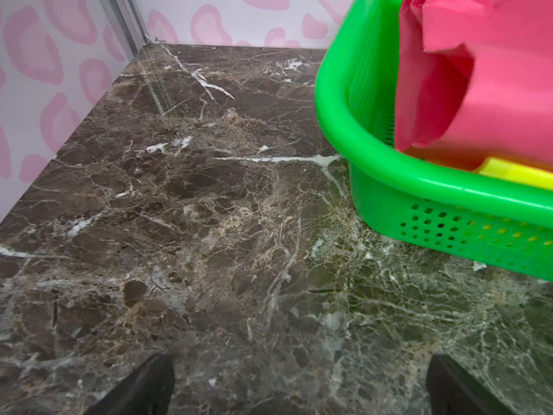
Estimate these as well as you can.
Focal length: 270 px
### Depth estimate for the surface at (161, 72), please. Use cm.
34.9 cm

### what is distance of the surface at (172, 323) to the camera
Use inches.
6.9 in

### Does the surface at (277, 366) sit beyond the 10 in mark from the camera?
nope

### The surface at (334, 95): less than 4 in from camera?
nope

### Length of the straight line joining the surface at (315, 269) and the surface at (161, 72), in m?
0.302 m

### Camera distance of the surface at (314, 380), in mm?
150 mm

